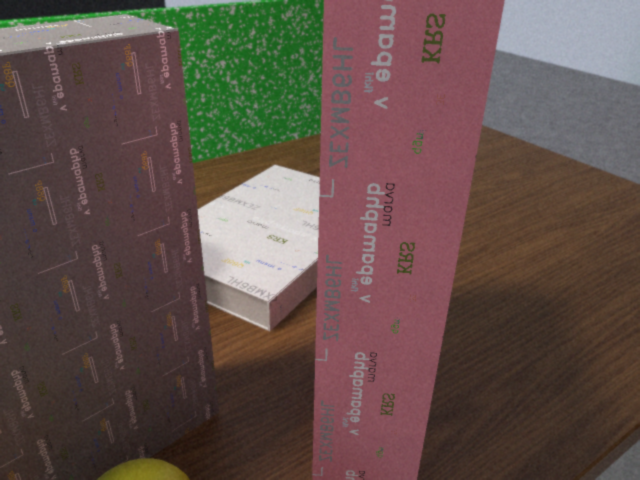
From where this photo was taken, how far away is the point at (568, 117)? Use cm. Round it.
Estimated at 367 centimeters.

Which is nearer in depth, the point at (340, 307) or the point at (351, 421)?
It looks like the point at (340, 307) is nearer.

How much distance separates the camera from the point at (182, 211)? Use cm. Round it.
31 centimeters.

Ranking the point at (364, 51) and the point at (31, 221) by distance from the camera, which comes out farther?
The point at (31, 221).

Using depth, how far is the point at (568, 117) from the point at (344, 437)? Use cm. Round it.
Straight line: 388 centimeters.

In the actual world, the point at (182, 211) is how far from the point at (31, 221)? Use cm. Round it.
I get 8 centimeters.

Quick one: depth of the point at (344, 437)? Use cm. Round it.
Its depth is about 27 centimeters.

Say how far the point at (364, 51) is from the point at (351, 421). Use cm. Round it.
The distance is about 17 centimeters.

